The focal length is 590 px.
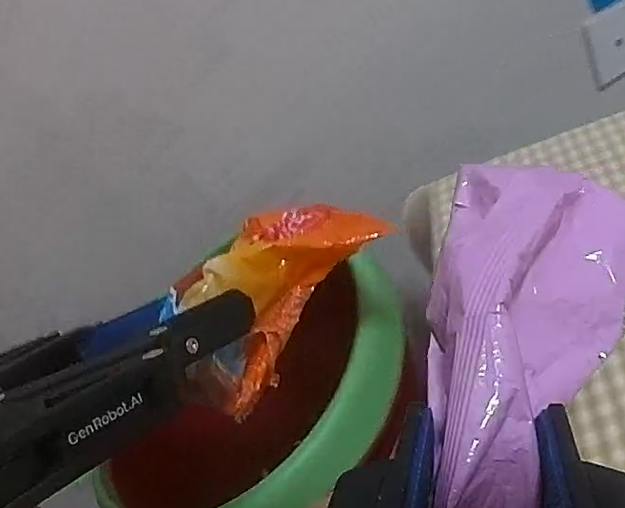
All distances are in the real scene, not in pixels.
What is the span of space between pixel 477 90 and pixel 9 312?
1.732 ft

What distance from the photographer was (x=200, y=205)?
55.0 centimetres

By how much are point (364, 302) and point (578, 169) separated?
0.511 feet

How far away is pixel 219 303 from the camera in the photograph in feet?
0.701

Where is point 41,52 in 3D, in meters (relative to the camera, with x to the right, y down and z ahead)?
(-0.240, -0.166, 0.439)

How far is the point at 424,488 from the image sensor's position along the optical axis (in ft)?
0.304

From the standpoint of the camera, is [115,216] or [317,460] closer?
[317,460]

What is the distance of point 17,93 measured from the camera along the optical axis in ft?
1.469

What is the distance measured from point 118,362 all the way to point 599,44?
0.630 m

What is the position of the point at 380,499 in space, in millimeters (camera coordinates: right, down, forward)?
(9, 38, 85)

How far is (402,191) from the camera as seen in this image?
0.608 m

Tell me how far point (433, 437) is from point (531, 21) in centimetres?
56.2

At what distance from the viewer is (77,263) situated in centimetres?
53.5

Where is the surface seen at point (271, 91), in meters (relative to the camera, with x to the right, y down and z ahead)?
(-0.042, -0.145, 0.518)

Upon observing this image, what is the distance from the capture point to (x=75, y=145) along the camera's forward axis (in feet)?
1.593

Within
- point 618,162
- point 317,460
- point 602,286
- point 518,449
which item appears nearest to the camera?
point 518,449

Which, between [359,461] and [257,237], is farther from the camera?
[359,461]

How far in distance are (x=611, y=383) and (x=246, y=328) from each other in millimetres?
159

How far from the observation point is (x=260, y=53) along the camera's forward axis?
49.8 centimetres

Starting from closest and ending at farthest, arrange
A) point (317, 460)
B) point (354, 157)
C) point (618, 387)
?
point (618, 387), point (317, 460), point (354, 157)

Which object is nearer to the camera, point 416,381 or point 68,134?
point 416,381

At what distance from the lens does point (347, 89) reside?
21.16 inches

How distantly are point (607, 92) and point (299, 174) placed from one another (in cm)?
38.4
